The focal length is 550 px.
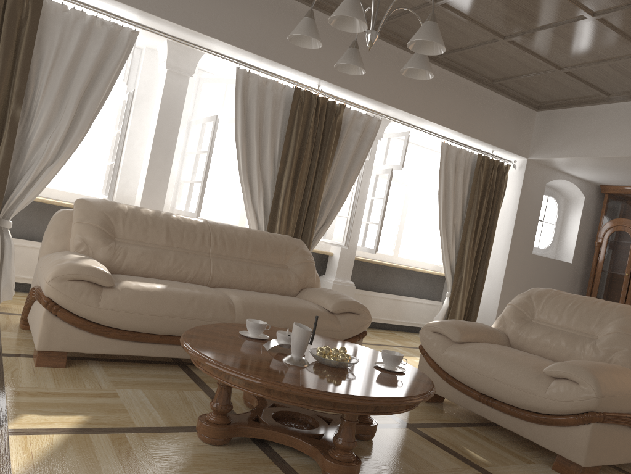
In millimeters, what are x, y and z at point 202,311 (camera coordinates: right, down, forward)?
(-659, 432, 3183)

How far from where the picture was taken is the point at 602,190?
6.96m

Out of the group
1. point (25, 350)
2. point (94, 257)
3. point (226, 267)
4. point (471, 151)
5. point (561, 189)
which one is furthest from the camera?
point (561, 189)

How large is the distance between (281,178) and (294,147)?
294 mm

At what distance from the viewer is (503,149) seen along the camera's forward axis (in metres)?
6.09

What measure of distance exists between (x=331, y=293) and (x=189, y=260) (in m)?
1.02

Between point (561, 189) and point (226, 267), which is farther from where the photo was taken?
point (561, 189)

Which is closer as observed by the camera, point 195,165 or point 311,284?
point 311,284

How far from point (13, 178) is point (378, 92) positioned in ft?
10.4

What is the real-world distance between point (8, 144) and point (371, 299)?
13.2ft

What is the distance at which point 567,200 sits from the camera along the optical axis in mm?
7154

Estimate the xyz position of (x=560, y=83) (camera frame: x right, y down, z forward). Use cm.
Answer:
(243, -152, 543)

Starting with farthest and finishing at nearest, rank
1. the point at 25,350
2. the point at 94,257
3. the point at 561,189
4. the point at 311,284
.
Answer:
1. the point at 561,189
2. the point at 311,284
3. the point at 94,257
4. the point at 25,350

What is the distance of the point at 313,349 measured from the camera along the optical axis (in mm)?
2473

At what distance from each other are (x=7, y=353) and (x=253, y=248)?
1705mm

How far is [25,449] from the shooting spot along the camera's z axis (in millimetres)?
1915

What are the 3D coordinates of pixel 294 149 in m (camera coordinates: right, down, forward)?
(-0.18, -0.77, 4.81)

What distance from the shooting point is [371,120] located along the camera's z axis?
5.37 m

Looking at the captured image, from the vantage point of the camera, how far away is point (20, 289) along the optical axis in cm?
457

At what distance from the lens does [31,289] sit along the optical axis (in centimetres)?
320

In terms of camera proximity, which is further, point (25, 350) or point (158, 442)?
point (25, 350)

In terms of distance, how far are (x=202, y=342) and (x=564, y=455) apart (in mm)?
1917

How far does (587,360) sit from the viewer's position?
324cm
